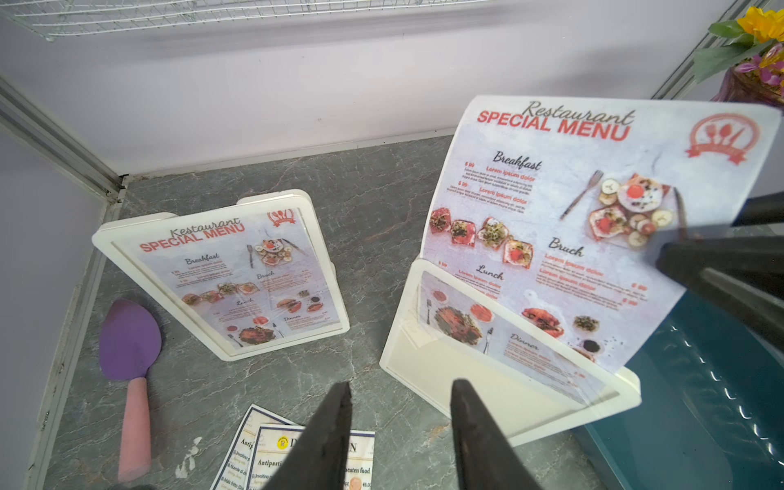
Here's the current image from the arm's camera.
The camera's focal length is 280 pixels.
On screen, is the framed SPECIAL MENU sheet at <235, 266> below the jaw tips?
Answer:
no
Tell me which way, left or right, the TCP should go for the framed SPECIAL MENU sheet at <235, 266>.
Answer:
left
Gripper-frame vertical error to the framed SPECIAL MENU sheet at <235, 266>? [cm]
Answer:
down: 5.0 cm
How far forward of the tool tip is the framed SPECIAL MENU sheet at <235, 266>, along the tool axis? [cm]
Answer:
16.1 cm
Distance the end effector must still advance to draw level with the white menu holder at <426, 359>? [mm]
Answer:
142 mm
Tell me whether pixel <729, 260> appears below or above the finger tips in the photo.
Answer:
above
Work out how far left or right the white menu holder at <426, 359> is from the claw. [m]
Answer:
right: 0.032 m
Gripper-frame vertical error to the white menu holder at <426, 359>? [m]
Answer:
down: 0.145 m
